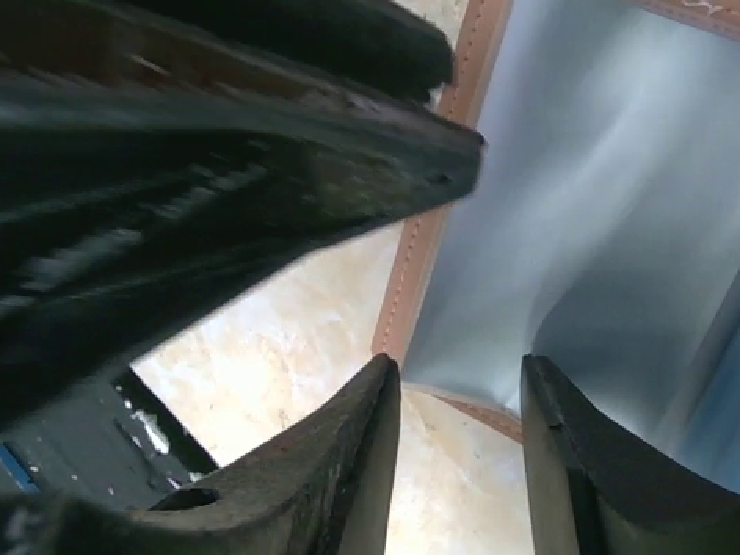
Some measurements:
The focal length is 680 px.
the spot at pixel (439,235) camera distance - 0.155 m.
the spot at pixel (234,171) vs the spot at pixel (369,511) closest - The spot at pixel (234,171).
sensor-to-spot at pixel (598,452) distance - 0.086 m.
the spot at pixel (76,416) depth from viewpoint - 0.245 m.
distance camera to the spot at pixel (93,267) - 0.081 m.
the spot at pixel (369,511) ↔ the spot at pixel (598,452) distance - 0.035 m.
